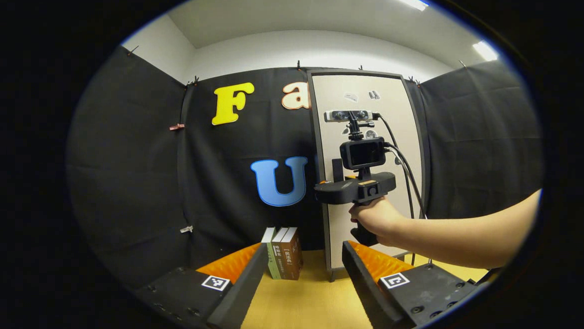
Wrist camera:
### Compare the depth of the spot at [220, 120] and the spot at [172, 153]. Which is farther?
the spot at [220, 120]

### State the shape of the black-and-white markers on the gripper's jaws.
The markers are square.

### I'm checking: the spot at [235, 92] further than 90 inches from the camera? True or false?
false

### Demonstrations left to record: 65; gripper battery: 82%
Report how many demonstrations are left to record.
There are 65 demonstrations left to record.

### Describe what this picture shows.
A fisheye view past two gripper jaws shows a person's hand holding a black handheld device with cameras on it, in front of a black backdrop with colourful letters, with some books standing on a wooden surface.

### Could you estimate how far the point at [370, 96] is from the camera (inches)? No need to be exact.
~18 inches

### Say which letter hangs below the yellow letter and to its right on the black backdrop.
The blue letter U hangs below and to the right of the yellow letter.

